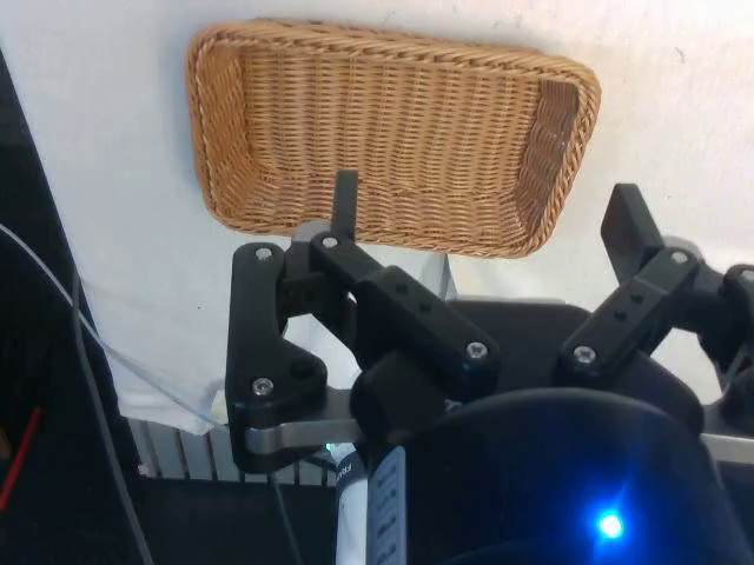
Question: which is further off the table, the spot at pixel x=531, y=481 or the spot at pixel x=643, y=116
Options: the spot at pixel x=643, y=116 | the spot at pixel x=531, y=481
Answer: the spot at pixel x=531, y=481

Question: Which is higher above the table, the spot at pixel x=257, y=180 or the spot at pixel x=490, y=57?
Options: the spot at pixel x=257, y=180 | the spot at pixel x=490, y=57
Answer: the spot at pixel x=490, y=57

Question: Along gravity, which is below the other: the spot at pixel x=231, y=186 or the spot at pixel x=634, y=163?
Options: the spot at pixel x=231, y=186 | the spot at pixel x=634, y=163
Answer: the spot at pixel x=634, y=163

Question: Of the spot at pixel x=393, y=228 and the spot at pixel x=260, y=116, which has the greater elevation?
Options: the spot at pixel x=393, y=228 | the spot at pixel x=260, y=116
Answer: the spot at pixel x=393, y=228

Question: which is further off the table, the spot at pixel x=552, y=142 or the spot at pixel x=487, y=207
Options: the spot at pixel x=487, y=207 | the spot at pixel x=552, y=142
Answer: the spot at pixel x=552, y=142

